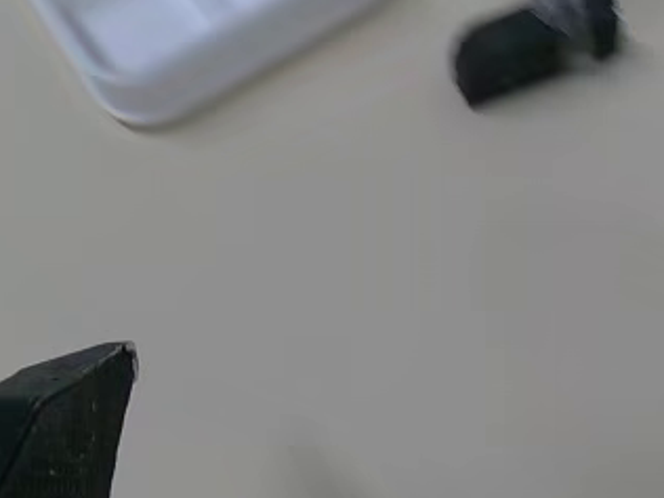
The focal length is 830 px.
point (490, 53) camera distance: 19.4 cm
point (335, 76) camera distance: 21.8 cm
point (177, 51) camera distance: 20.8 cm
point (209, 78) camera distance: 21.6 cm
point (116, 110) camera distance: 21.5 cm
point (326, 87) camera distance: 21.7 cm
